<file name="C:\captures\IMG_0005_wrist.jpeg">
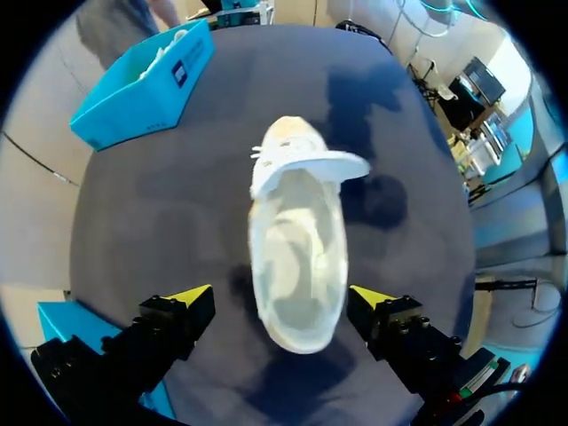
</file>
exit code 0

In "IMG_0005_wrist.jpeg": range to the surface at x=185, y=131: 30.1 cm
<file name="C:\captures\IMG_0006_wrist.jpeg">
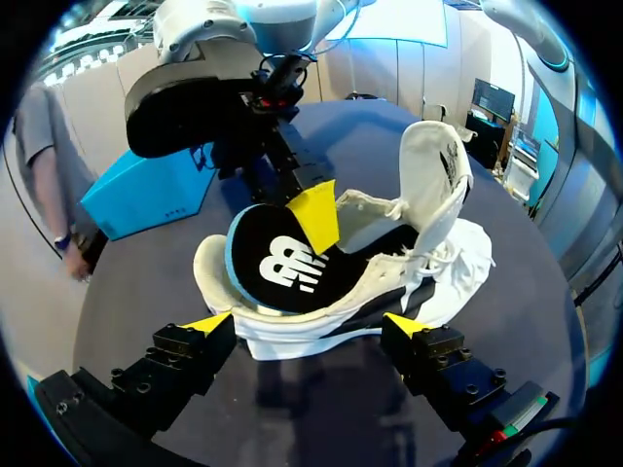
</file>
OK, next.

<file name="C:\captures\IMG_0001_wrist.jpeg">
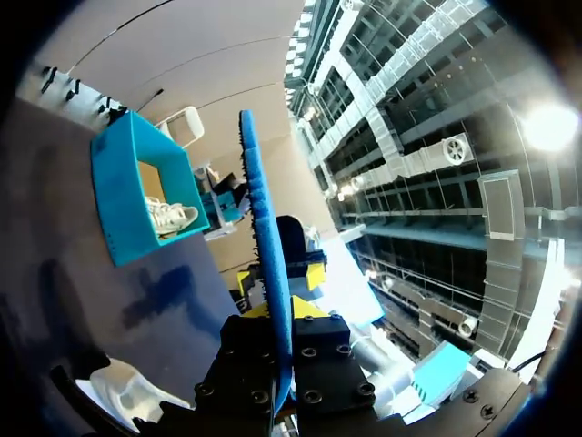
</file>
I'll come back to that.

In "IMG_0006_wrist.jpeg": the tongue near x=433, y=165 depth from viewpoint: 9.0 cm
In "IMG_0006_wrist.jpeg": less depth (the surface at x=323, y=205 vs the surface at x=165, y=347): The surface at x=165, y=347
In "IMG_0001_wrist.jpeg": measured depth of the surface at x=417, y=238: 457.0 cm
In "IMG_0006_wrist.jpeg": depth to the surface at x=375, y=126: 50.4 cm
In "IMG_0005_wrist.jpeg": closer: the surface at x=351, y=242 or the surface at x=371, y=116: The surface at x=351, y=242
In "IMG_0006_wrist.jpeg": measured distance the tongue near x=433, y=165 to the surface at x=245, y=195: 31.8 cm
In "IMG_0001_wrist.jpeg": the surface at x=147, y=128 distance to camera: 34.2 cm
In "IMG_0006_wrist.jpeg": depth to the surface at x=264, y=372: 16.4 cm
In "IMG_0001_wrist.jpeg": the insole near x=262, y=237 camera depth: 7.2 cm
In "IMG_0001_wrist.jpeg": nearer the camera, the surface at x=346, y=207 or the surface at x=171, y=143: The surface at x=171, y=143
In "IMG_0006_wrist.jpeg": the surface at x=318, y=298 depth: 12.1 cm
